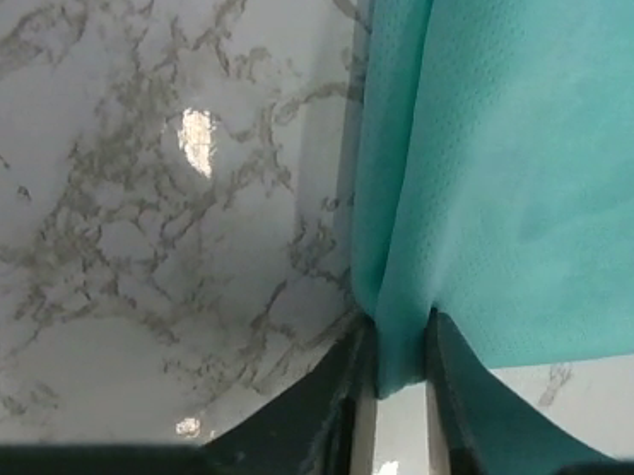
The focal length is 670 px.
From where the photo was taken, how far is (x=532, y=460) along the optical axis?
0.07m

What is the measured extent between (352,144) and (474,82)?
2.8 centimetres

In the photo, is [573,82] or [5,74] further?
[573,82]

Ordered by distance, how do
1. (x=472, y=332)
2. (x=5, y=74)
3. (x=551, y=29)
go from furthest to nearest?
(x=472, y=332), (x=551, y=29), (x=5, y=74)

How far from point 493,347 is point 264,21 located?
9.2 centimetres

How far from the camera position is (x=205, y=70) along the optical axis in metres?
0.12

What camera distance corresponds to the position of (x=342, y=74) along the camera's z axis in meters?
0.13

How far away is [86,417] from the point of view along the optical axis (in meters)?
0.13

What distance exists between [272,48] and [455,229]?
0.167ft

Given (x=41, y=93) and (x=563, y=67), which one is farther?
(x=563, y=67)

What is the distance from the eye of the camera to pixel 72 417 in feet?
0.42

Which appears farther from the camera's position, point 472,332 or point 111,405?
point 472,332

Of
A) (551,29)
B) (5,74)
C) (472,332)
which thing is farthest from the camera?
(472,332)

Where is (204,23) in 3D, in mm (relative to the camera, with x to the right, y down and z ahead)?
(-19, -37, 118)

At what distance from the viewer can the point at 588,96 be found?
148 mm

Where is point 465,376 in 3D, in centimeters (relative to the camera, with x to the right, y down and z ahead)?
(2.3, 2.2, 10.3)

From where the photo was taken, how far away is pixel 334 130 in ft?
0.44

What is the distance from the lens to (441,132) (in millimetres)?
128

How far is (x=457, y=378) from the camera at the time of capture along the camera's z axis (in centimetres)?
10.2

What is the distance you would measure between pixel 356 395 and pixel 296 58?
0.06 m

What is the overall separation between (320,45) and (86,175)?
0.157ft

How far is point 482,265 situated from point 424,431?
50mm

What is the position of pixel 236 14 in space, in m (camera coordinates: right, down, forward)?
(-0.014, -0.039, 0.120)
